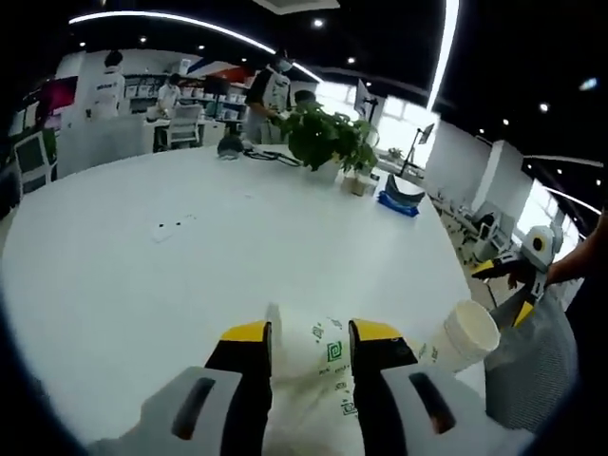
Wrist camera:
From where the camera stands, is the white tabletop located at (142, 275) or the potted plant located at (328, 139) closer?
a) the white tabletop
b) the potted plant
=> a
